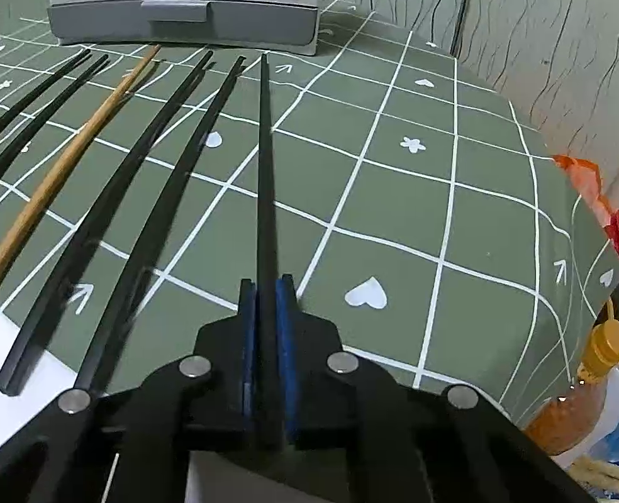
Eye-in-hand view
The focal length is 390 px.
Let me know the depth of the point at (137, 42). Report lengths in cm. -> That's 26.2 cm.
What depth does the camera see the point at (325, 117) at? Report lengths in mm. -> I'd say 211 mm.
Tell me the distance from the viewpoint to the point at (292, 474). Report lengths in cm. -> 9.8 cm.
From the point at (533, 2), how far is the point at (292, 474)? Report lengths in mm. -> That's roughly 701 mm.
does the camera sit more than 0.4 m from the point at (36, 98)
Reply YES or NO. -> NO
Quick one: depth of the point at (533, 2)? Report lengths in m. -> 0.463 m or so.
